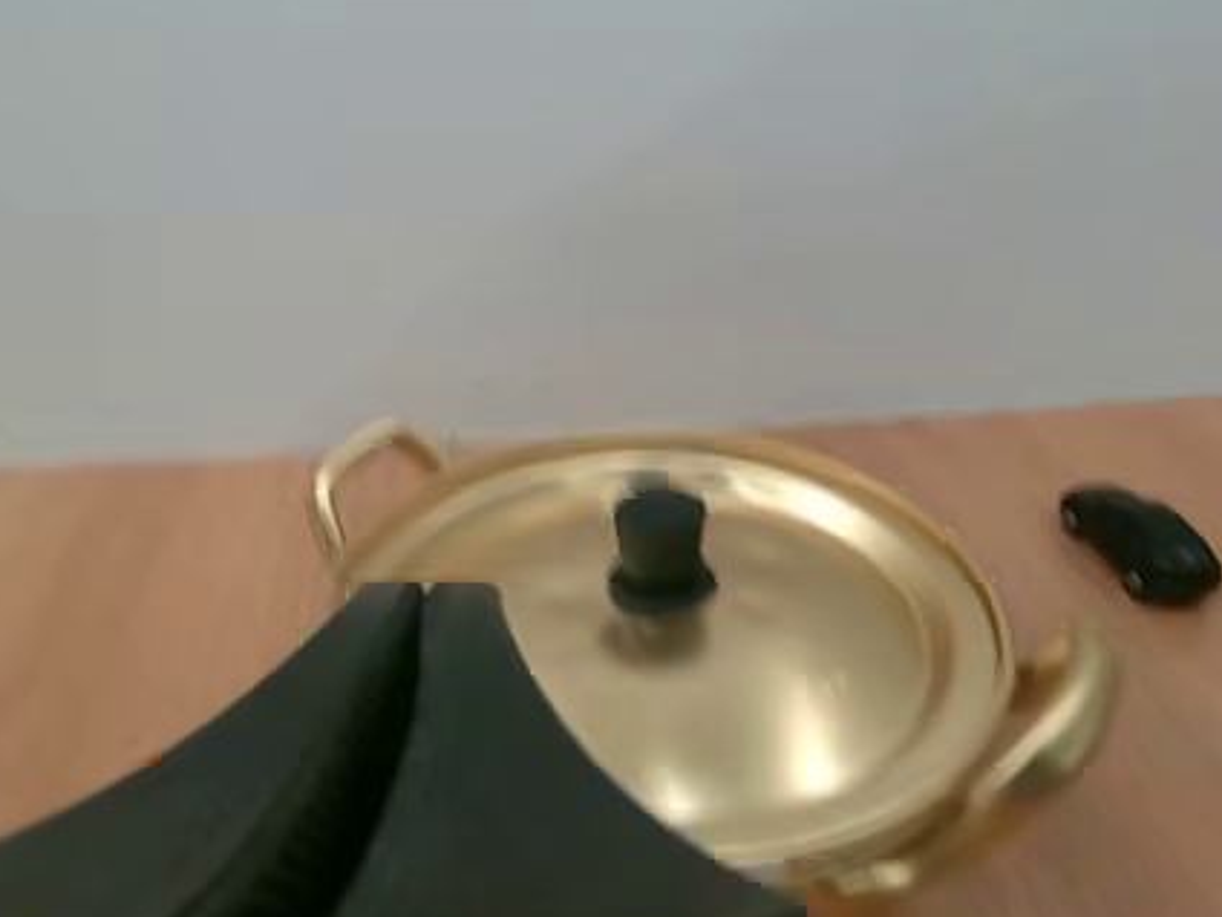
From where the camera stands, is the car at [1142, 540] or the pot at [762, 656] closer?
the pot
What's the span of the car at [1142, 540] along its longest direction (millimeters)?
60 millimeters
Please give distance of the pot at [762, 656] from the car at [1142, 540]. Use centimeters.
20.8 centimeters
